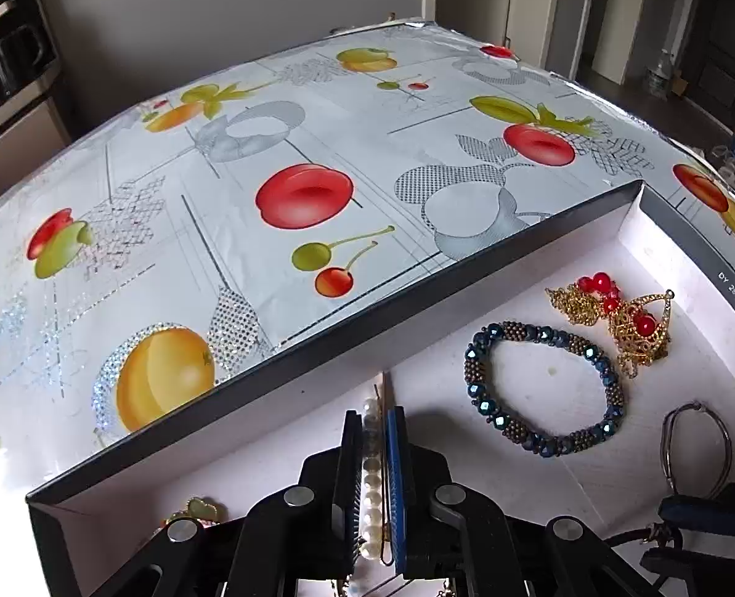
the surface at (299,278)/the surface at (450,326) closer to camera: The surface at (450,326)
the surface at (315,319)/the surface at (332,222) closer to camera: The surface at (315,319)
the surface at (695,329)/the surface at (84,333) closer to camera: The surface at (695,329)
